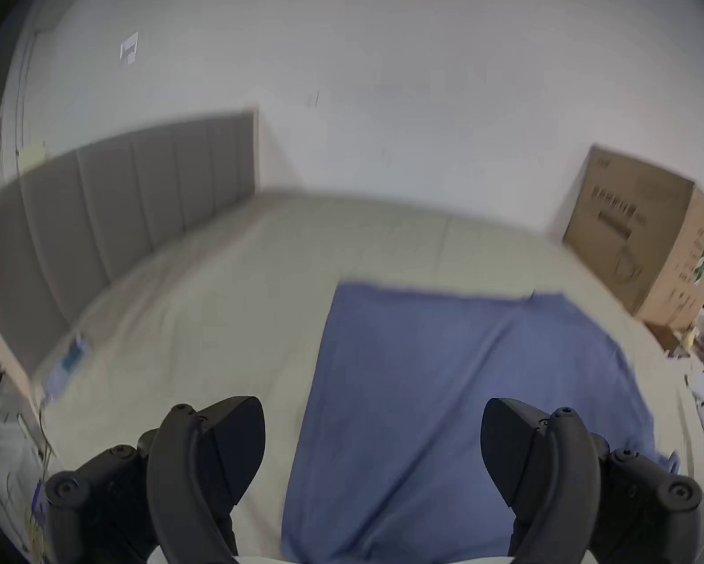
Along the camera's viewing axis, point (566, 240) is 37 inches out.
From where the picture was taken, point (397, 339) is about 16 inches away.
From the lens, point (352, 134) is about 37 inches away.
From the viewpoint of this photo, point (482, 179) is 36 inches away.
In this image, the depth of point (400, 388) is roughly 13 inches.
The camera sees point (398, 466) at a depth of 9 inches.
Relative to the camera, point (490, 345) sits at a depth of 15 inches.
